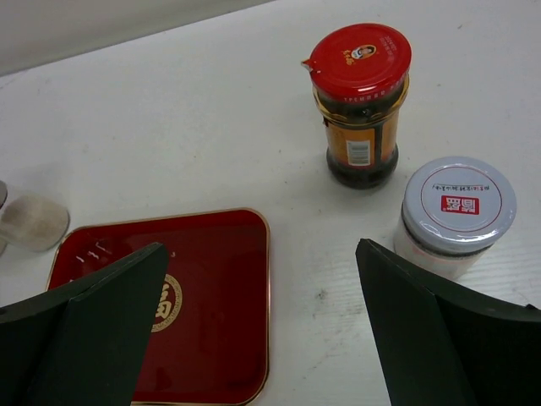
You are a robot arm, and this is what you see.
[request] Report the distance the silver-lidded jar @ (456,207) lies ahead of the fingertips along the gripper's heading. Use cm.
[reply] Estimated 4.5 centimeters.
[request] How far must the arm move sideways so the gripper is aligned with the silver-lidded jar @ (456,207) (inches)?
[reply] Around 4.6 inches to the right.
